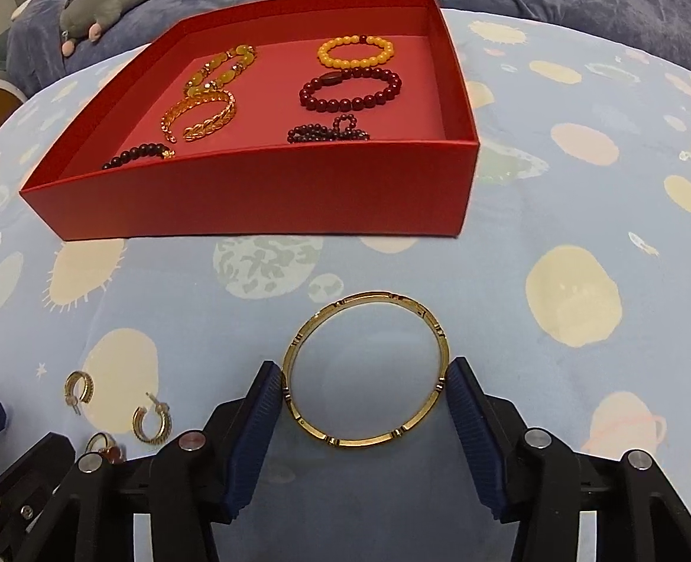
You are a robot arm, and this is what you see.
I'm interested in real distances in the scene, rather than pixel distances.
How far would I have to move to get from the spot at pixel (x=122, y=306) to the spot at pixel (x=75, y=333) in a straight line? 0.034m
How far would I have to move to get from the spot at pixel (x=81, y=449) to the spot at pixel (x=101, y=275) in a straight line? 0.092m
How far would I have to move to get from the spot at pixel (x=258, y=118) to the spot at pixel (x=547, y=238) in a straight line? 0.189m
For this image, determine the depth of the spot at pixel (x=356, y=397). 0.124m
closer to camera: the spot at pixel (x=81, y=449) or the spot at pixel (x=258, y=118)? the spot at pixel (x=81, y=449)
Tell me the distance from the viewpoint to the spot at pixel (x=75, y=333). 0.150m
